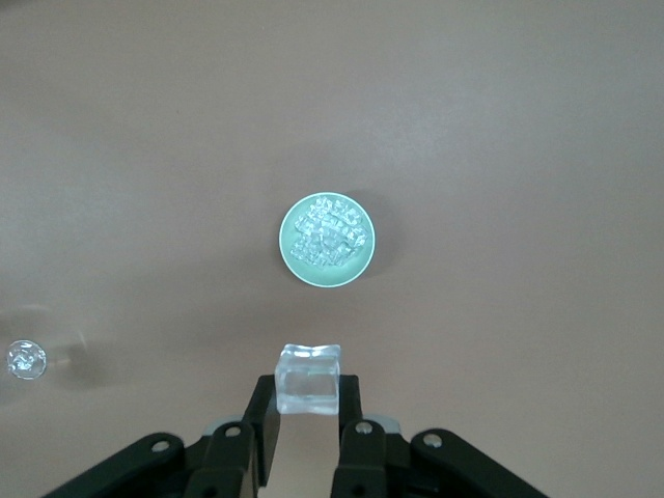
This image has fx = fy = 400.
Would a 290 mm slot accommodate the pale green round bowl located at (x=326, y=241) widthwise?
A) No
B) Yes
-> B
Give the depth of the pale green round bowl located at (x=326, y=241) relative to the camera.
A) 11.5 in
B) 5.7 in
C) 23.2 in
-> C
